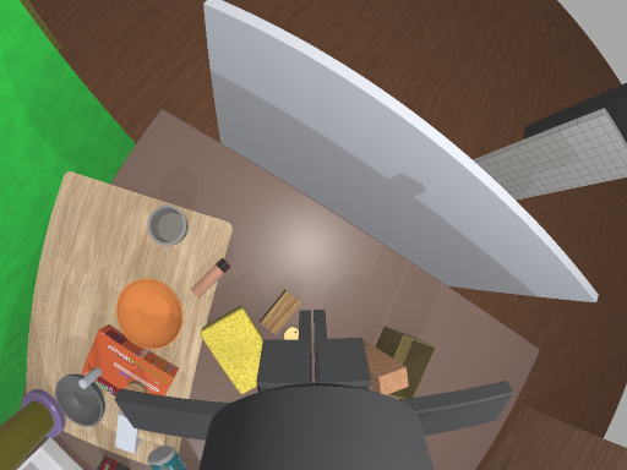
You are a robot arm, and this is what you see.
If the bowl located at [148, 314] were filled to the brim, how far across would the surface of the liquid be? 9.8 cm
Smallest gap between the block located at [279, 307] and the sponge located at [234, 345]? 0.9 cm
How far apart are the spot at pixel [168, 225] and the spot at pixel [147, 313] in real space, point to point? 13.5 cm
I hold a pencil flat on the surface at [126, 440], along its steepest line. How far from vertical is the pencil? 90°
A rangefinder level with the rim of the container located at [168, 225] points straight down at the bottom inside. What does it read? 3.1 cm
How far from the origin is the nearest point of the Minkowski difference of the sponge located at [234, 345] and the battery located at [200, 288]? 4.0 cm
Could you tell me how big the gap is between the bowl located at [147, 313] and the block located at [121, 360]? 1.0 cm
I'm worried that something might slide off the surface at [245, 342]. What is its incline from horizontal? 0°
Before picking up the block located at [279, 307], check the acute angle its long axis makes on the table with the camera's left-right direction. 51°
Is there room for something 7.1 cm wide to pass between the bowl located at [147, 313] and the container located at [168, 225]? no
